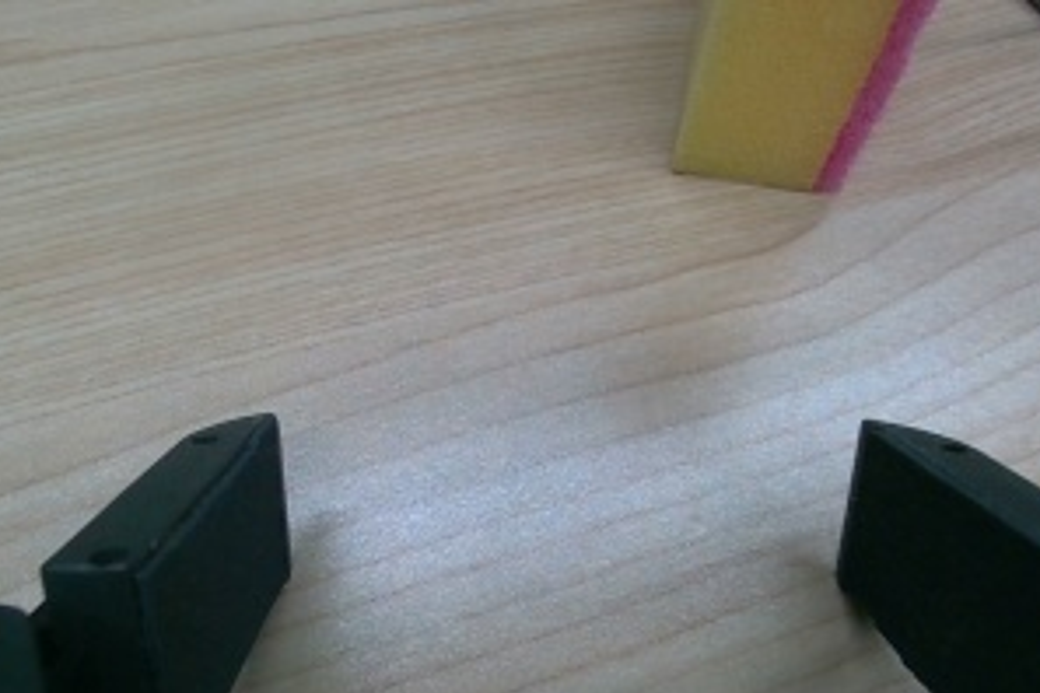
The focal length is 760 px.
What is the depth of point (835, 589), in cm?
10.3
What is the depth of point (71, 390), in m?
0.118
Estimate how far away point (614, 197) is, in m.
0.137
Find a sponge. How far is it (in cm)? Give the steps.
Pixel: (779, 89)
Edges: (692, 71), (886, 99)
Apparent size = sqrt((886 - 692)**2 + (99 - 71)**2) = 196 px
Physical size ~ 3.1 cm
Distance from the camera = focal length * physical size / apparent size = 760 * 3.1 / 196 = 12.0 cm
